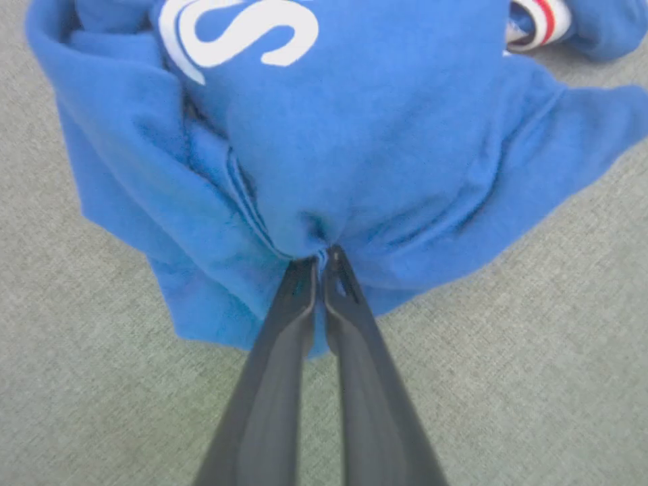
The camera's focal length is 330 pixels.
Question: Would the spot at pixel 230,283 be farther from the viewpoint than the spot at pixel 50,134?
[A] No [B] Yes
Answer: A

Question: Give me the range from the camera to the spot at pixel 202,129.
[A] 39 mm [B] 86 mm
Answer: B

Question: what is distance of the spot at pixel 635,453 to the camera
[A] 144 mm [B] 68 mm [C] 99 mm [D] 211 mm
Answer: A

